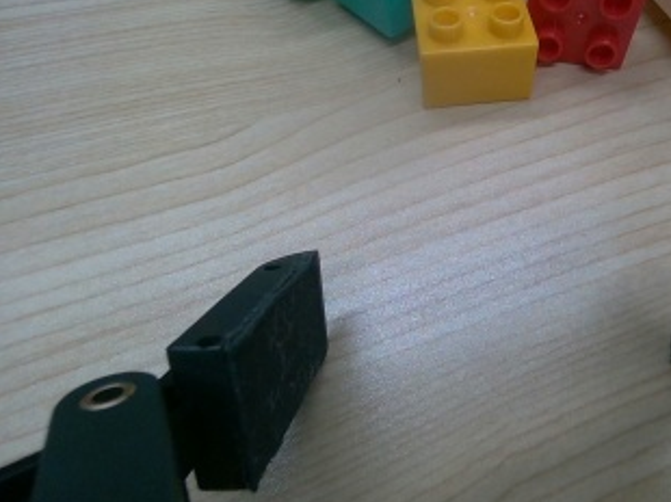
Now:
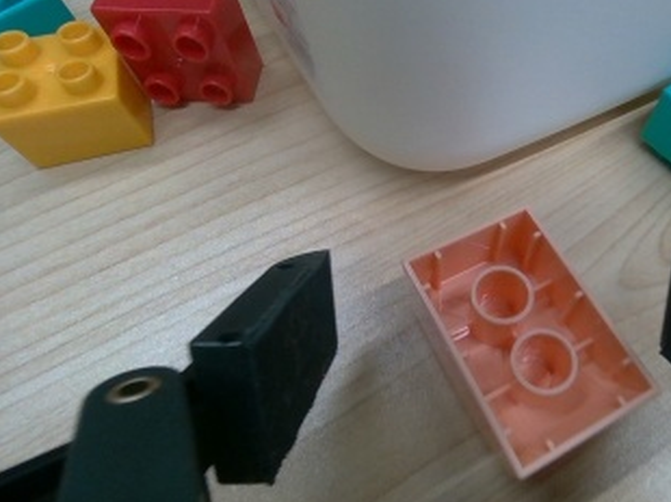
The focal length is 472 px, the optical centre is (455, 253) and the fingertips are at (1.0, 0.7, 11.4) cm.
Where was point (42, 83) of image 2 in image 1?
[467, 23]
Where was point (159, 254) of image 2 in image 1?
[561, 207]
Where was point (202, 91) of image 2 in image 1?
[589, 51]
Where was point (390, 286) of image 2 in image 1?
out of view
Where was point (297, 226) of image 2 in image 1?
out of view
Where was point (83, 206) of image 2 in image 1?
[474, 149]
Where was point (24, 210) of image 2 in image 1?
[420, 146]
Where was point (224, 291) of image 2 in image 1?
[634, 256]
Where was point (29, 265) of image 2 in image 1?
[435, 198]
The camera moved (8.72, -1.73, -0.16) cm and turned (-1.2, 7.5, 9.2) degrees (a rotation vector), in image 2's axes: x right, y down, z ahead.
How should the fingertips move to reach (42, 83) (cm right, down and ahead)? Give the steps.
In image 1: (467, 23)
Lens distortion: small
Without the rotation = (467, 23) rotated by (1.2, -7.5, -9.2) degrees = (366, 14)
Parallax in x = 366 - 42 = 324 px
Pixels from centre = 366 - 455 = -89 px
Depth = (focal length × move right - pixels from centre × move ahead) / parallax = (472 × 8.72 - (-89) × (-0.16)) / 324 = (4115.84 - 14.24) / 324 = 4101.6 / 324 = 12.7 cm
Right of the camera = (x - centre x) × depth / focal length = (42 - 455) × 12.7 / 472 = -11.1 cm
Down from the camera = (y - centre y) × depth / focal length = (83 - 253) × 12.7 / 472 = -4.6 cm
From the fingertips = (right, down, depth) - fingertips = (-11.1, -4.6, 12.7) - (1.0, 0.7, 11.4) = (-12.1, -5.3, 1.3) cm
Between the fingers? no
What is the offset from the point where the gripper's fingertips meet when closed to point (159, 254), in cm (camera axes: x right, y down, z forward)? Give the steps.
In image 1: (561, 207)
Lens distortion: small
Without the rotation = (561, 207) rotated by (1.2, -7.5, -9.2) degrees = (489, 187)
Parallax in x = 489 - 159 = 330 px
Pixels from centre = 489 - 455 = 34 px
Depth = (focal length × move right - pixels from centre × move ahead) / parallax = (472 × 8.72 - 34 × (-0.16)) / 330 = (4115.84 - (-5.44)) / 330 = 4121.28 / 330 = 12.5 cm
Right of the camera = (x - centre x) × depth / focal length = (159 - 455) × 12.5 / 472 = -7.8 cm
Down from the camera = (y - centre y) × depth / focal length = (254 - 253) × 12.5 / 472 = 0.0 cm
From the fingertips = (right, down, depth) - fingertips = (-7.8, 0.0, 12.5) - (1.0, 0.7, 11.4) = (-8.8, -0.7, 1.1) cm
Between the fingers? no
